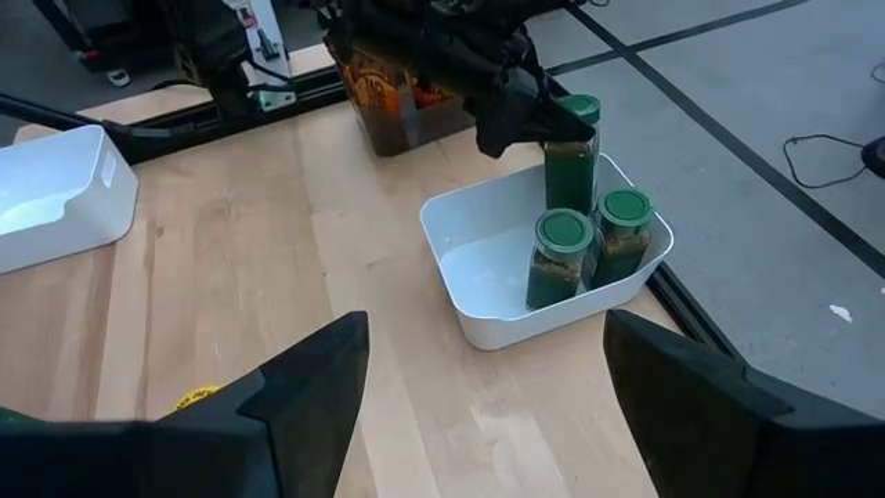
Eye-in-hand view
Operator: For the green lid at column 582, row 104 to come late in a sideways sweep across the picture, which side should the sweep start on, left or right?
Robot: left
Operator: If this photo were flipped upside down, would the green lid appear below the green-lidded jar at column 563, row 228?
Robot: yes
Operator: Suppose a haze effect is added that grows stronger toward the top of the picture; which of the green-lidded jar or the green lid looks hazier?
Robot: the green lid
